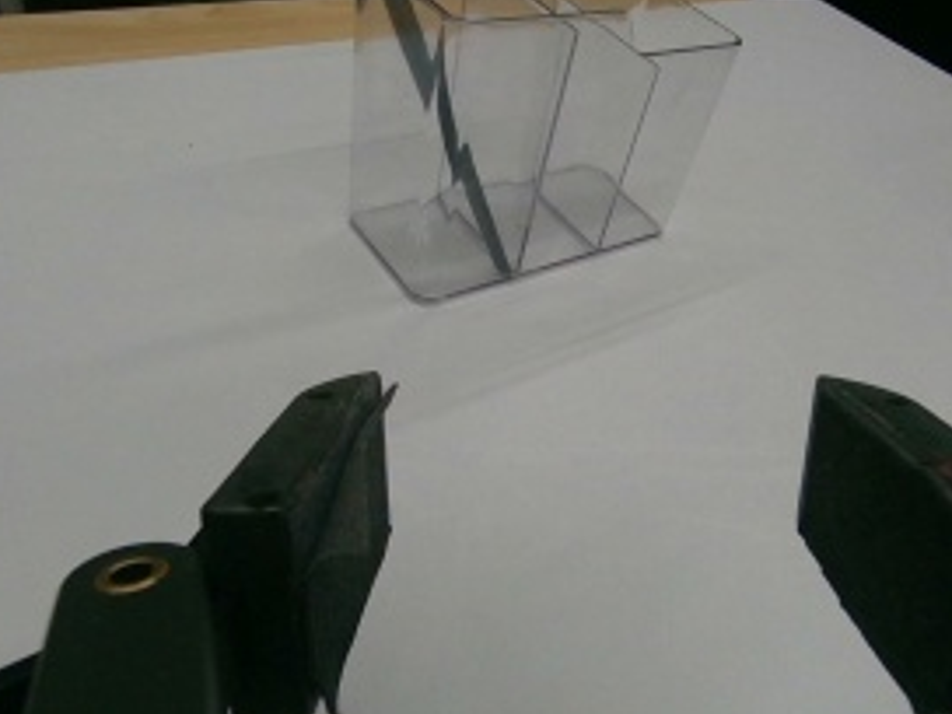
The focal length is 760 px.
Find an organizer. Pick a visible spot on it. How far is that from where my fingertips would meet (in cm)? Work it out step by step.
Where the fingertips would meet: at (586, 446), depth ≈ 11.4 cm
Organizer: at (540, 85), depth ≈ 22.9 cm
Forward = object depth - fingertip depth = 22.9 - 11.4 = 11.5 cm
Right of the fingertips ≈ -0.4 cm
Down from the fingertips ≈ -10.1 cm
Distance = sqrt(forward^2 + right^2 + down^2) = sqrt(11.5^2 + (-0.4)^2 + (-10.1)^2) = 15.3 cm
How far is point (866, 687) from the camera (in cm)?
20.5
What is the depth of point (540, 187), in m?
0.262
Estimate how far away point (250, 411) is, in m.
0.224
